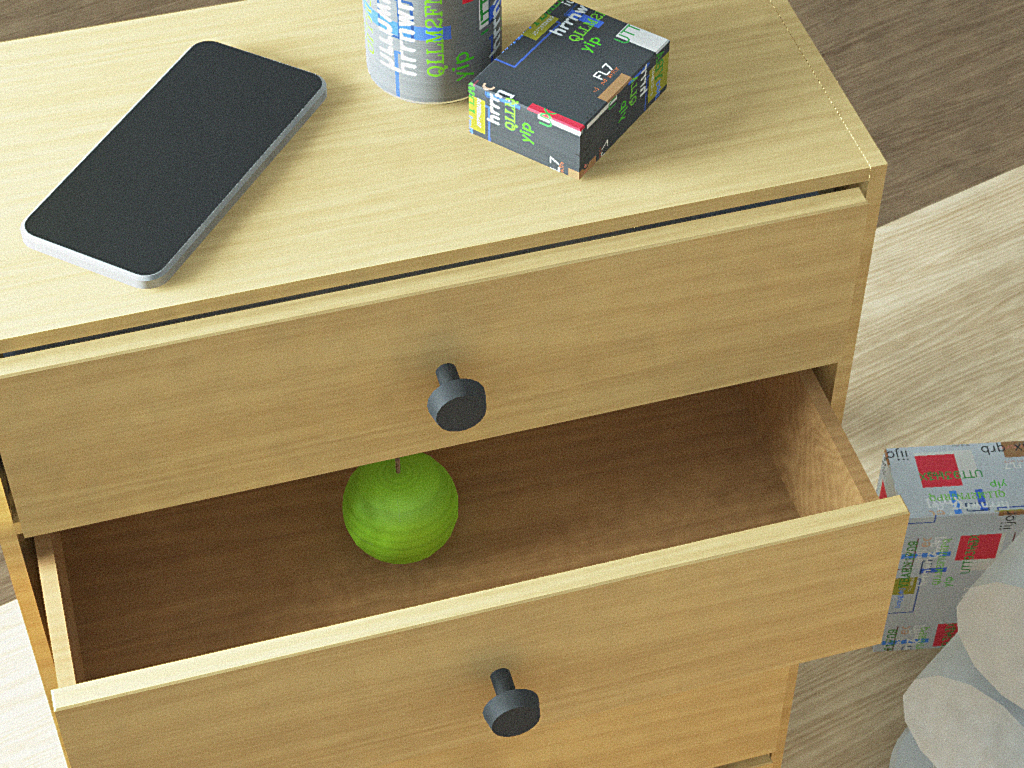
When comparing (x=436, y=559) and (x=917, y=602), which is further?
(x=917, y=602)

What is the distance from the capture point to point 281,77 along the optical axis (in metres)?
0.991

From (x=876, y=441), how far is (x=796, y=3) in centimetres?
190.4

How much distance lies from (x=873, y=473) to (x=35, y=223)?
88.1 centimetres

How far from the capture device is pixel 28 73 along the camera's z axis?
39.63 inches

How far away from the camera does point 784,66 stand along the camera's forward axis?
1009 mm

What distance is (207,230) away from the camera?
3.034 feet

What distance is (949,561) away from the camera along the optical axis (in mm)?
1441

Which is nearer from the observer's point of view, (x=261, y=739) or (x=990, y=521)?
(x=261, y=739)

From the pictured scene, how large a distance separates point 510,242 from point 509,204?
23 mm

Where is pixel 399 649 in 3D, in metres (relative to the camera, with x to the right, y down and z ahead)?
(-0.052, 0.123, 0.953)

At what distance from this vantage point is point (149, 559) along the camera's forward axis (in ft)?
3.627

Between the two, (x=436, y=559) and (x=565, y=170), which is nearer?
(x=565, y=170)

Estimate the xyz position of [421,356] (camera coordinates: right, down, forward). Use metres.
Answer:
(-0.042, -0.013, 0.949)

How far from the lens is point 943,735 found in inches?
51.40

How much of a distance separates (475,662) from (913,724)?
1.472ft

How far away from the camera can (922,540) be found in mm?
1421
